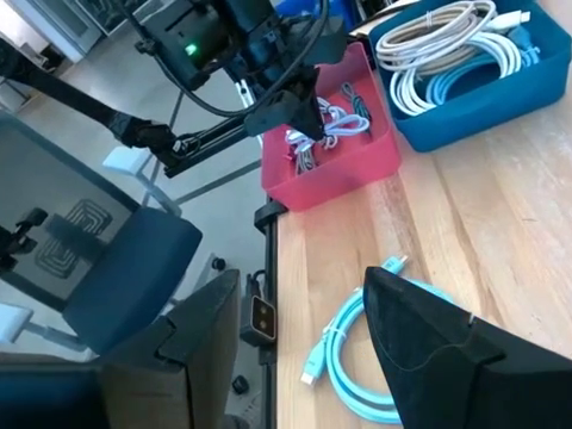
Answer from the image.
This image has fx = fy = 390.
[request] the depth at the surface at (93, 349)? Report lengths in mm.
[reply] The camera is 1112 millimeters from the surface at (93, 349).
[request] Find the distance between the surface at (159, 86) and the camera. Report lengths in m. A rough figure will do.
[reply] The surface at (159, 86) sits about 3.78 meters away.
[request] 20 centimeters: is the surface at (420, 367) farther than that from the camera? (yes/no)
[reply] no
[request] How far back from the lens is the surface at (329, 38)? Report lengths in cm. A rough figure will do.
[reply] It's about 39 centimeters away.
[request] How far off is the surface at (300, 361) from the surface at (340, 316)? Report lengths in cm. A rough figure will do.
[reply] About 7 centimeters.
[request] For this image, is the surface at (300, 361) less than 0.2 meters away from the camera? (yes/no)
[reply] no
